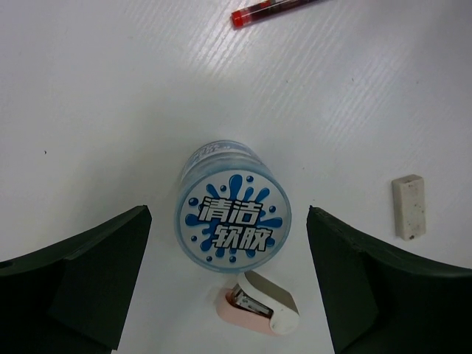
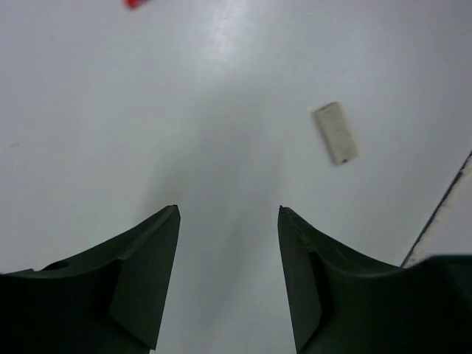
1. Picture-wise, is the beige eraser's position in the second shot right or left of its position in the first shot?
left
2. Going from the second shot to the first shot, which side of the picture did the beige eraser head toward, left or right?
right
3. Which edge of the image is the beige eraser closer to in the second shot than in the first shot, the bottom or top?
top
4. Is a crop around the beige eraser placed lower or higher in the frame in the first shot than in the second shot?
lower
